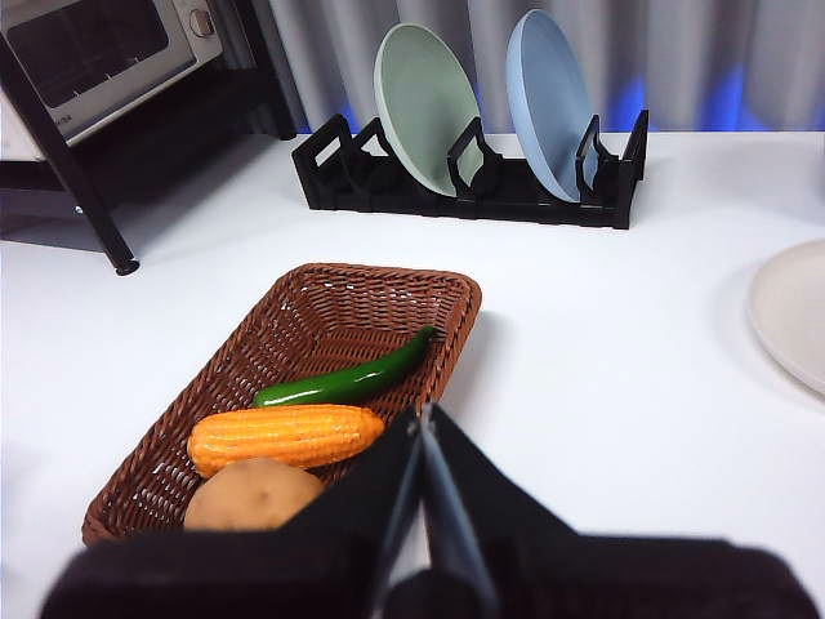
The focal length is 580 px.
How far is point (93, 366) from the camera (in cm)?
59.3
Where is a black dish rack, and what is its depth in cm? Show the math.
Pixel: (362, 181)
Edges: (470, 123), (471, 218)
Apparent size = sqrt((471 - 470)**2 + (218 - 123)**2) = 95 px
Physical size ~ 11.6 cm
Distance from the camera = focal length * physical size / apparent size = 580 * 11.6 / 95 = 70.8 cm
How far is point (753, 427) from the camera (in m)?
0.407
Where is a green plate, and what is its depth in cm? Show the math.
Pixel: (426, 97)
Edges: (400, 25), (456, 193)
Apparent size = sqrt((456 - 400)**2 + (193 - 25)**2) = 177 px
Physical size ~ 19.1 cm
Distance from the camera = focal length * physical size / apparent size = 580 * 19.1 / 177 = 62.6 cm
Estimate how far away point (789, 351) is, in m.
0.439
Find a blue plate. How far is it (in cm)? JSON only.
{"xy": [551, 108], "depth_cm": 64.3}
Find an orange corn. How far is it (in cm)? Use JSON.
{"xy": [299, 435], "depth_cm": 40.0}
